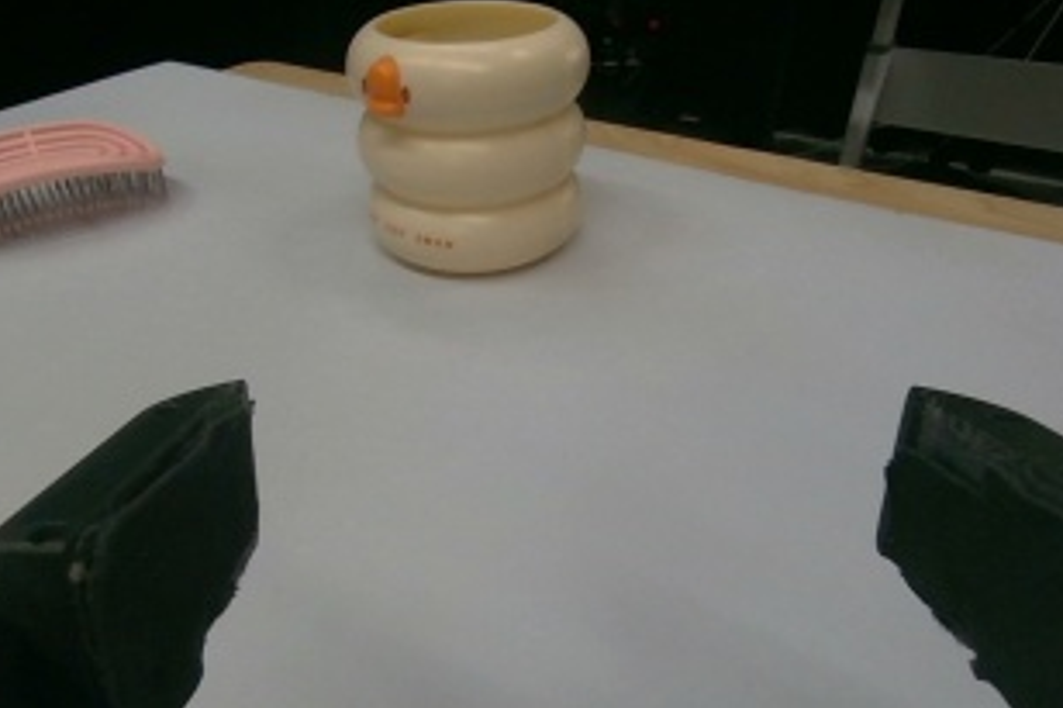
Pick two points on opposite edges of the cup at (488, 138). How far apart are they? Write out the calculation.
True size ≈ 9.4 cm
Edge pixels: (360, 138), (581, 138)
Apparent size = 581 - 360 = 221 px
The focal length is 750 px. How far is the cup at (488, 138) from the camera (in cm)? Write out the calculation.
Distance from the camera = focal length * true size / apparent size = 750 * 9.4 / 221 = 31.9 cm
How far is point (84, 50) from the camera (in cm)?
106.5
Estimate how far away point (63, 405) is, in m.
0.273
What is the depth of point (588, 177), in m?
0.424
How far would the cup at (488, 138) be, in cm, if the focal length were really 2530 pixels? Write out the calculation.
Distance from the camera = focal length * true size / apparent size = 2530 * 9.4 / 221 = 107.6 cm
